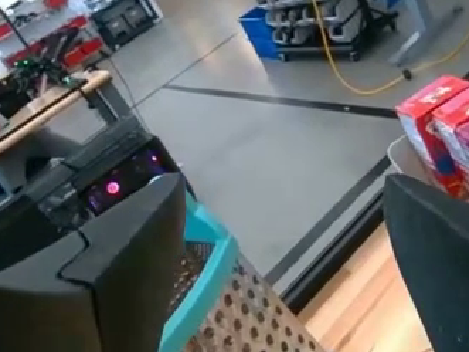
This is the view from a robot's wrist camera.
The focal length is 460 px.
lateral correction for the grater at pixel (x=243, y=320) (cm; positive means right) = -1.3
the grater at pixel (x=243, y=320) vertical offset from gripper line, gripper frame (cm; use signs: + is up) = -18.4
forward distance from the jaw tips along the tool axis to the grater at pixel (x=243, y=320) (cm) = 15.4
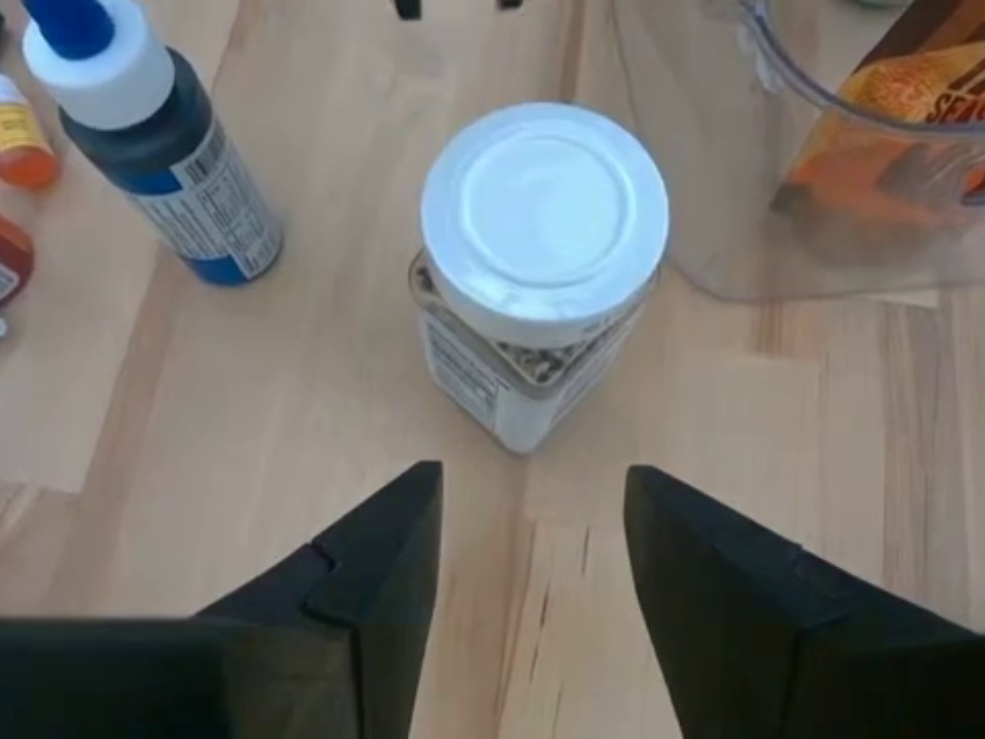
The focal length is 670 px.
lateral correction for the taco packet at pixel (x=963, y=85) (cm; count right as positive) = +10.3
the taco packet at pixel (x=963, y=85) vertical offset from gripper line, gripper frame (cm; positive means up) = +6.5
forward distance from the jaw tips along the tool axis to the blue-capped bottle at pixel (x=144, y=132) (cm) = 7.2
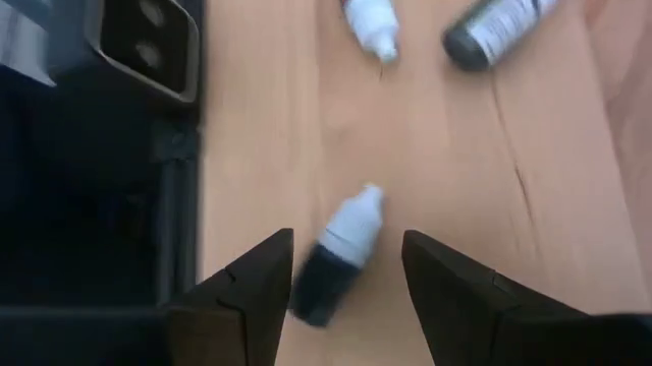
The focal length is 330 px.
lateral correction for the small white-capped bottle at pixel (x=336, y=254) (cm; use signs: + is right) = -0.6
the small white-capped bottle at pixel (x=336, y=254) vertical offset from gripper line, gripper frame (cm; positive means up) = -0.2
